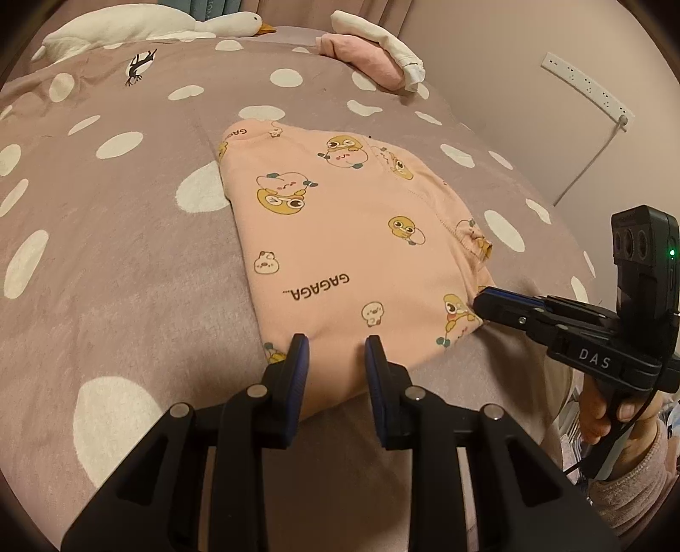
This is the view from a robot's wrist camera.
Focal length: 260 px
Question: Can you tell me which is farther away, the mauve bedspread at (x=127, y=254) or the point at (x=564, y=248)?
Answer: The point at (x=564, y=248)

Question: How distant is the point at (x=383, y=138) from the small peach garment at (x=340, y=237)?
Answer: 0.253 meters

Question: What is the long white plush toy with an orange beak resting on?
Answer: The plush toy is resting on the far end of the bed, on top of the spotted cover.

Question: In this picture, how far from the camera is the small peach garment at (x=340, y=237)?
Answer: 0.154 meters

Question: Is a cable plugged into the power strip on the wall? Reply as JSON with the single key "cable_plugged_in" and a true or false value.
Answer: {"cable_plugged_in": true}

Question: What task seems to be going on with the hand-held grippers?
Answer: Someone seems to be using the grippers to fold or arrange a piece of printed cloth on a bed.

